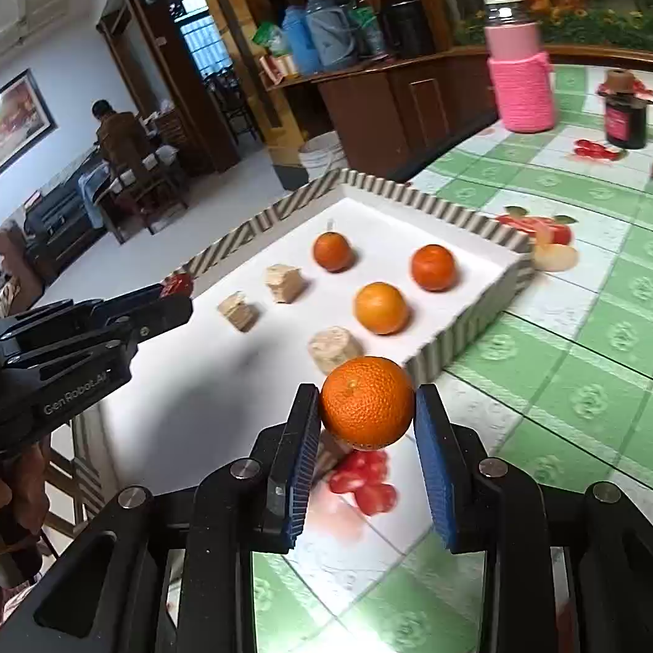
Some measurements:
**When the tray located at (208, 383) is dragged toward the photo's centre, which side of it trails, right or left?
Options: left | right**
left

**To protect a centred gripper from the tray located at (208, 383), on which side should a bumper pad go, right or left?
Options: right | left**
left

